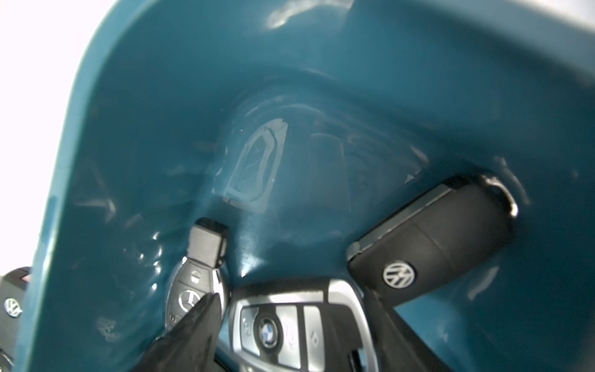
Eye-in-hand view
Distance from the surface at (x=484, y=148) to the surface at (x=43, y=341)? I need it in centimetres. Roughly 16 centimetres
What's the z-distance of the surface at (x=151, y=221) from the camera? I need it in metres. Roughly 0.09 metres
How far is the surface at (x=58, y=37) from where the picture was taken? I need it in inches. Roughly 5 inches
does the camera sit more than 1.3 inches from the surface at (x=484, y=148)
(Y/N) Y
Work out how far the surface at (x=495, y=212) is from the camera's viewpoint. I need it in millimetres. Roughly 79 millimetres
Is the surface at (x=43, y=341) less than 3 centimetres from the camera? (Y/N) N
